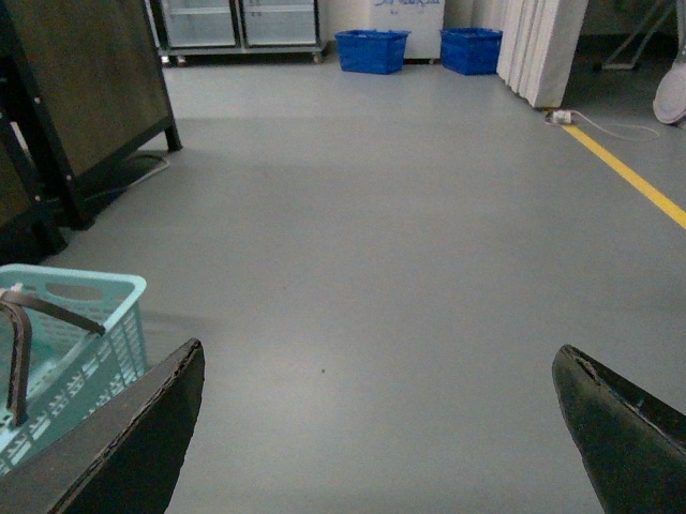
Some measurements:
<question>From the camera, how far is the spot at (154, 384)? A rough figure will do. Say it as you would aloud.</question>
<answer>eight centimetres</answer>
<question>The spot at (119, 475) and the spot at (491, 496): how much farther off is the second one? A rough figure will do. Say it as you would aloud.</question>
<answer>fifty-one centimetres</answer>
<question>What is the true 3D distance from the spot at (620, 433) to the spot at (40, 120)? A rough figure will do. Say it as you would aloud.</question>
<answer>one hundred thirty-four centimetres</answer>
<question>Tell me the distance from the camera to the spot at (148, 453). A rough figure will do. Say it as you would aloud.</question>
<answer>eight centimetres</answer>
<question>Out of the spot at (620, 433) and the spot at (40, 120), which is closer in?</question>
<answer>the spot at (620, 433)</answer>
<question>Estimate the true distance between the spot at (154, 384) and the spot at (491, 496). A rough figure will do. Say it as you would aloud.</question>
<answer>sixty-two centimetres</answer>
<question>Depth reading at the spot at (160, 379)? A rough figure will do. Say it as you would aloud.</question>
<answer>eight centimetres</answer>
